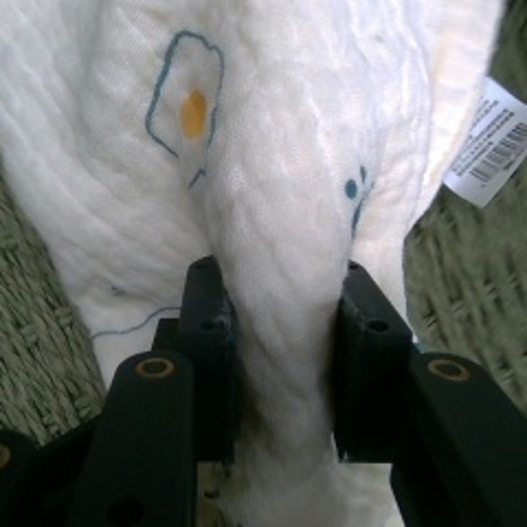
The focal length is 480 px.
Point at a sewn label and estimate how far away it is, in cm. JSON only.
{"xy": [510, 126], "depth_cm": 15.4}
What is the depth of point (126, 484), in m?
0.050
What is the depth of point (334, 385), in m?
0.087
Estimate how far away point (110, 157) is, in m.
0.100
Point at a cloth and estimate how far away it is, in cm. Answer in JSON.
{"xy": [236, 130], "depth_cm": 8.2}
